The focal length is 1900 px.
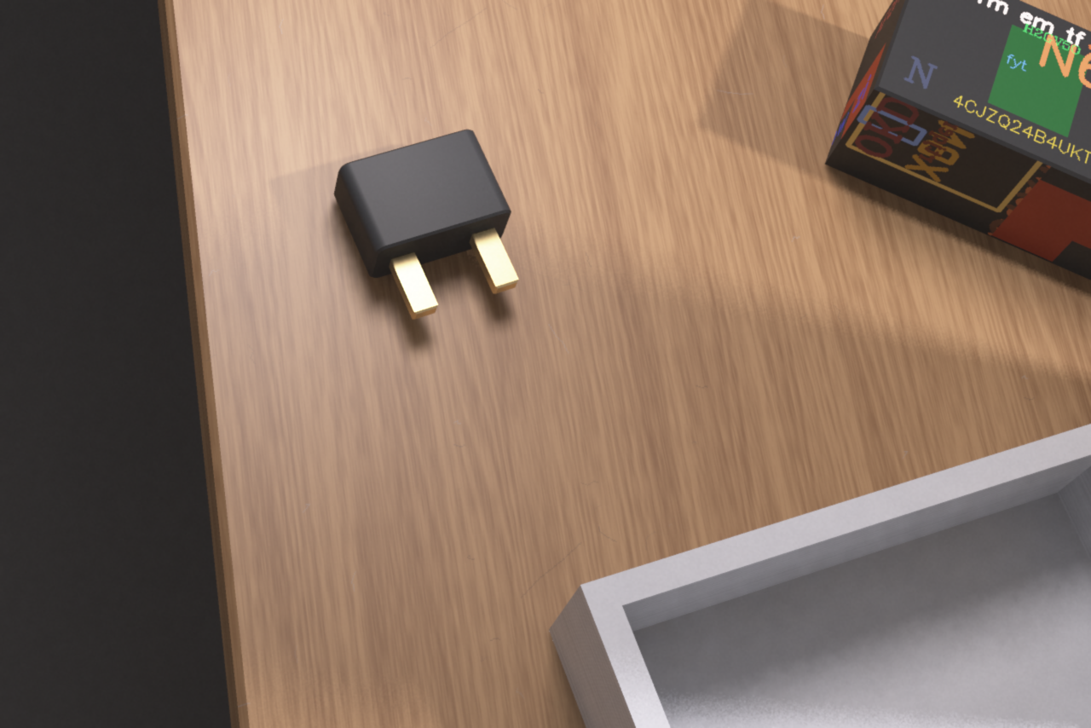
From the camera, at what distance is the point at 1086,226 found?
501 mm

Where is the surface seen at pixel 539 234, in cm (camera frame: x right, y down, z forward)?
(-0.1, -3.4, 49.3)

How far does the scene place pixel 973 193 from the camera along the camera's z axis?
0.506 m

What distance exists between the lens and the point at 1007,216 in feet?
1.672

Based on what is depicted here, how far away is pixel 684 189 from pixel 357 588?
0.142 m

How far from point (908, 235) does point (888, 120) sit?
3.7 centimetres

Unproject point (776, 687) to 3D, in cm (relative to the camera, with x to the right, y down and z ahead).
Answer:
(5.5, 7.7, 45.2)

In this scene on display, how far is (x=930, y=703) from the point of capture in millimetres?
458

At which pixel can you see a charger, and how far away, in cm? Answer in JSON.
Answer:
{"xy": [426, 213], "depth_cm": 46.9}

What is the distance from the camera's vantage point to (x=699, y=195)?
0.507 meters

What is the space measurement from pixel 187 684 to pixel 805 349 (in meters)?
0.693

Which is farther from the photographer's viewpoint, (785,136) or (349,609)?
(785,136)

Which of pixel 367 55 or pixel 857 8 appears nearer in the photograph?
pixel 367 55

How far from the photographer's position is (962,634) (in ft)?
1.532

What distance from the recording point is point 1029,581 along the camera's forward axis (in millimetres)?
476

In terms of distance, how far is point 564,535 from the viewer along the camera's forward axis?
46.0 centimetres

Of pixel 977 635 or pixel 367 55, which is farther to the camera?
pixel 367 55

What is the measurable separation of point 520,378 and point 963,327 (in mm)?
123
